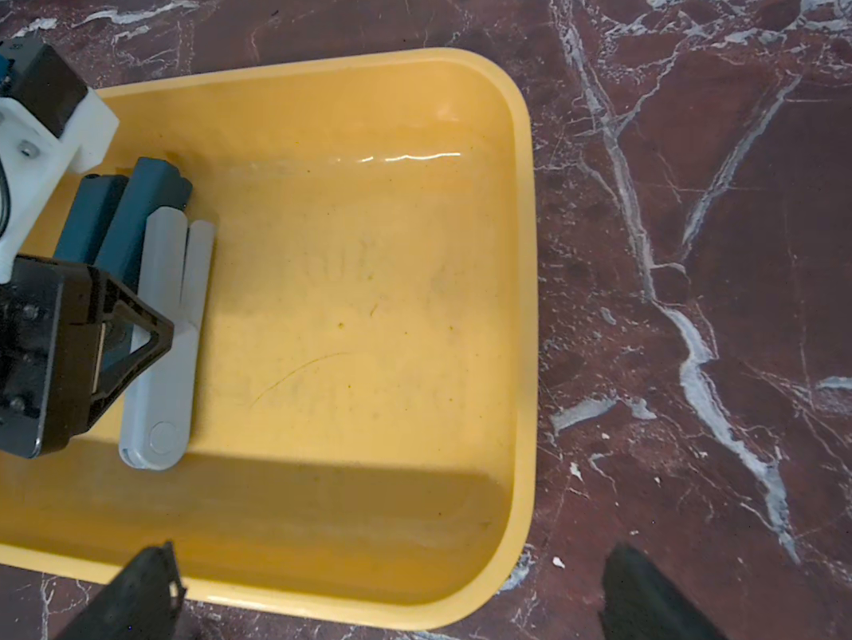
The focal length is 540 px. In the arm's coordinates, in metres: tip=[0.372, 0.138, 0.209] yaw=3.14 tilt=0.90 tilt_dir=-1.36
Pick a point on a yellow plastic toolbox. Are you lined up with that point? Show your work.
Yellow plastic toolbox: at (345, 499)
Going straight down, the gripper lands at: (480, 537)
Gap right in the image ≈ -0.071 m
Gap up in the image ≈ 0.016 m
Image right, in the arm's axes = (cos(yaw), sin(yaw)) = (cos(3.14), sin(3.14)) = (-1.000, 0.002)
Image up, in the arm's axes = (-sin(yaw), cos(yaw)) = (-0.002, -1.000)
Move = gap right × image right + gap up × image up = -0.071 × (-1.000, 0.002) + 0.016 × (-0.002, -1.000) = (0.071, -0.016) m
Goal = tip + move = (0.372, 0.138) + (0.071, -0.016) = (0.443, 0.122) m
Length of the move = √(0.071² + (-0.016)²) = 0.073 m
Lined up (within 0.02 m)? 0.073 ≥ 0.02, so no
